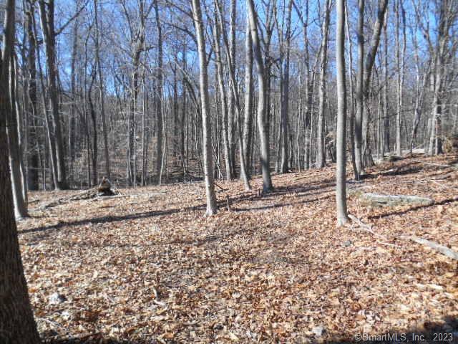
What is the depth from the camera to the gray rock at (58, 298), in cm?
437.9
